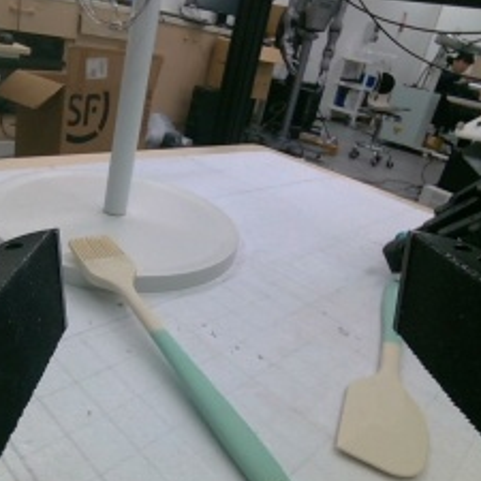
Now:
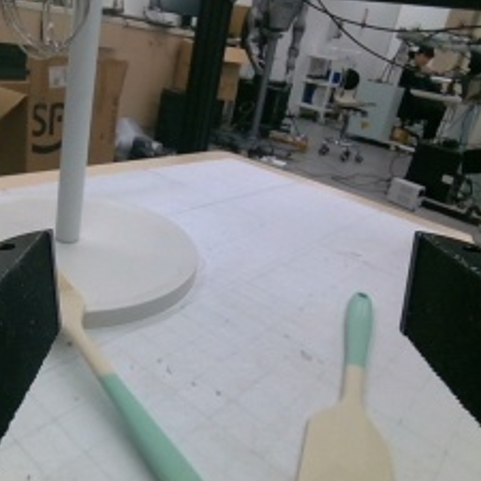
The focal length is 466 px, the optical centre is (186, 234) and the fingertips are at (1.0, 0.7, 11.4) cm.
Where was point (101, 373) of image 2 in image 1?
[153, 329]
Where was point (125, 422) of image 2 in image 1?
[175, 374]
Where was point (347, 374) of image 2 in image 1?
[384, 350]
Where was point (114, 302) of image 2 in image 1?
[162, 270]
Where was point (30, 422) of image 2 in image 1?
[88, 367]
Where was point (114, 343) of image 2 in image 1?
[162, 306]
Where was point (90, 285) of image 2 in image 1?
[140, 253]
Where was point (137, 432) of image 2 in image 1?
[187, 384]
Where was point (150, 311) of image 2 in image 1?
[195, 281]
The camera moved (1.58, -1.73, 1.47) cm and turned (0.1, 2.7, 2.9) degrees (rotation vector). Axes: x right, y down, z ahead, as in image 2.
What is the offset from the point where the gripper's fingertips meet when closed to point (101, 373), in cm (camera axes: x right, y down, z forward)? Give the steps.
Same point in image 1: (153, 329)
Lens distortion: small
Corrected for the turn = (153, 329) rotated by (-0.1, -2.7, -2.9) degrees = (136, 332)
Shift in y = 332 − 373 = -41 px
Pixels from centre = 332 − 234 = 98 px
Depth = (focal length × move down − pixels from centre × move ahead) / shift = (466 × (-1.73) − 98 × 1.47) / (-41) = (-806.18 − 144.06) / (-41) = -950.24 / (-41) = 23.2 cm
Right of the camera = (x − centre x) × depth / focal length = (101 − 186) × 23.2 / 466 = -4.2 cm
Down from the camera = (y − centre y) × depth / focal length = (373 − 234) × 23.2 / 466 = 6.9 cm
From the fingertips = (right, down, depth) − fingertips = (-4.2, 6.9, 23.2) − (1.0, 0.7, 11.4) = (-5.2, 6.2, 11.8) cm
Would the fingertips close on that exact spot? no
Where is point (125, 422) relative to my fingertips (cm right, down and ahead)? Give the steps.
Same point in image 1: (175, 374)
Lens distortion: small
Corrected for the turn = (175, 374) rotated by (-0.1, -2.7, -2.9) degrees = (160, 376)
Shift in y = 376 − 422 = -46 px
Pixels from centre = 376 − 234 = 142 px
Depth = (focal length × move down − pixels from centre × move ahead) / shift = (466 × (-1.73) − 142 × 1.47) / (-46) = (-806.18 − 208.74) / (-46) = -1014.92 / (-46) = 22.1 cm
Right of the camera = (x − centre x) × depth / focal length = (125 − 186) × 22.1 / 466 = -2.9 cm
Down from the camera = (y − centre y) × depth / focal length = (422 − 234) × 22.1 / 466 = 8.9 cm
From the fingertips = (right, down, depth) − fingertips = (-2.9, 8.9, 22.1) − (1.0, 0.7, 11.4) = (-3.9, 8.2, 10.7) cm
Would the fingertips close on that exact spot? no
